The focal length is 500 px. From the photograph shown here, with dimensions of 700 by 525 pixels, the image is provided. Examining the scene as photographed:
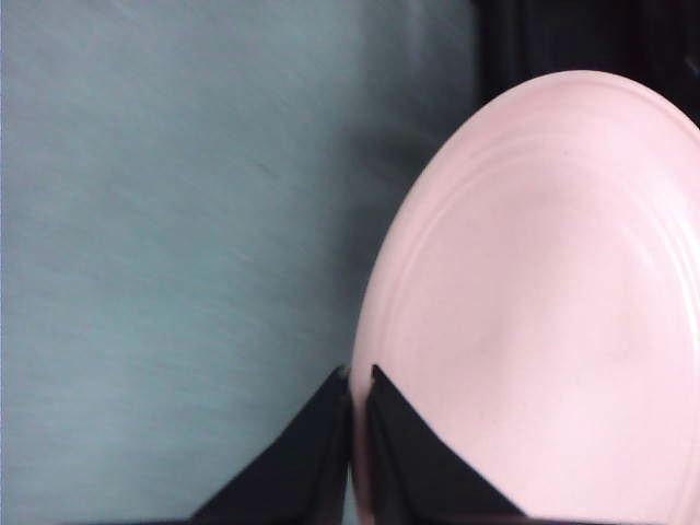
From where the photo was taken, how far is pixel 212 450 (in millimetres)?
290

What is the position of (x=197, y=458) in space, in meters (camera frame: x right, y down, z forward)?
(-0.093, 0.113, 0.289)

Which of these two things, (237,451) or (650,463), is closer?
(650,463)

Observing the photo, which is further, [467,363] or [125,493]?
[125,493]

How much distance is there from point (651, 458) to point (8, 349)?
34.6 centimetres

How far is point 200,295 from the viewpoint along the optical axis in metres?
0.306

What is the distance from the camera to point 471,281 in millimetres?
157

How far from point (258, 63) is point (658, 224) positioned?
0.841 feet

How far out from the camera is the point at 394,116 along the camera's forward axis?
0.320 m

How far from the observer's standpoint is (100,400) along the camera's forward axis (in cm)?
29.7

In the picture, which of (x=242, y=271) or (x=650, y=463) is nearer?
(x=650, y=463)

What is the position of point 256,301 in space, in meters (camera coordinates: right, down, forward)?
(-0.062, 0.024, 0.304)

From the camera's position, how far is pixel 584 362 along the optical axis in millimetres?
179

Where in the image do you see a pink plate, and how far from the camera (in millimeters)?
(547,307), 173 millimeters

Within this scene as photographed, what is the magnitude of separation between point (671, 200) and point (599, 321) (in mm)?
58

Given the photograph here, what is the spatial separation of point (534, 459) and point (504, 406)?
22mm

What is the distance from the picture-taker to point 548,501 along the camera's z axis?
0.166m

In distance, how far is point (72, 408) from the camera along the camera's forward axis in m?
0.296
